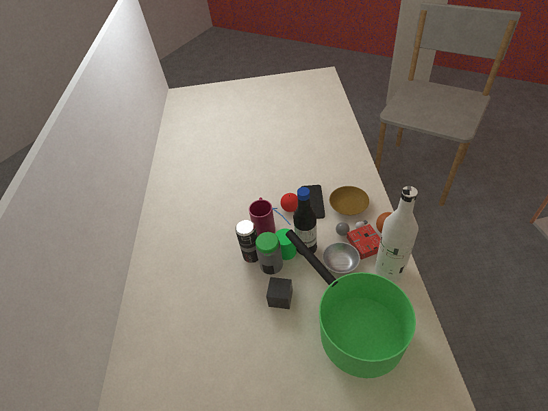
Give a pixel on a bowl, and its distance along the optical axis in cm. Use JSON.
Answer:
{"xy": [349, 200], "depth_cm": 113.1}

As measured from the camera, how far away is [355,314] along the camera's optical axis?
88.1 centimetres

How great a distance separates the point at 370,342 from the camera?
83.3cm

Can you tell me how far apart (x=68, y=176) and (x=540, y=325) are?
5.892 feet

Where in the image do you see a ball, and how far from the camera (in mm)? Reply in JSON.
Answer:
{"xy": [342, 229], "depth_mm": 1019}

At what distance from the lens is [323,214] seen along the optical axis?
1097 mm

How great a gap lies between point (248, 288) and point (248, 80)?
109.7cm

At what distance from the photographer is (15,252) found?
2.023ft

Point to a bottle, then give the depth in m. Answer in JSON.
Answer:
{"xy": [398, 238], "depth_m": 0.798}

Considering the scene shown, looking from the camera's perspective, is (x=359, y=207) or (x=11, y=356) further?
(x=359, y=207)

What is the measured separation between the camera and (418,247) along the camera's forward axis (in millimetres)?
1801

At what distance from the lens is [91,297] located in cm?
83.2

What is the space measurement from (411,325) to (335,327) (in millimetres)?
178

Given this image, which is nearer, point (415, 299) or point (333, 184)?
point (415, 299)

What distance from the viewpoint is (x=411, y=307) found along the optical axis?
30.19 inches

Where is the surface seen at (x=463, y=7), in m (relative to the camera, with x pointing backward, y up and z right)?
(-1.631, 0.898, 0.858)

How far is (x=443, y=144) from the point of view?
7.520ft

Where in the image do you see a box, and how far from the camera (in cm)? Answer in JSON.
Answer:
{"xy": [364, 240], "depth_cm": 99.5}

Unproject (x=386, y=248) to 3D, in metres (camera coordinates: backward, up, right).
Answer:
(-0.845, -0.100, 0.264)

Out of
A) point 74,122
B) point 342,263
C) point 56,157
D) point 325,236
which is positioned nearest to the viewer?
point 56,157

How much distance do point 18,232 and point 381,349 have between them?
772mm
